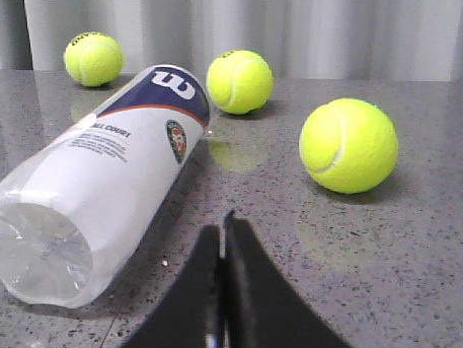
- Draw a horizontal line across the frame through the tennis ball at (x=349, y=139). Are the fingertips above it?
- No
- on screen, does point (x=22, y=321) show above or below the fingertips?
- Below
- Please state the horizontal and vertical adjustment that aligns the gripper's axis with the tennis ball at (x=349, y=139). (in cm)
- Right 8.2 centimetres and down 5.3 centimetres
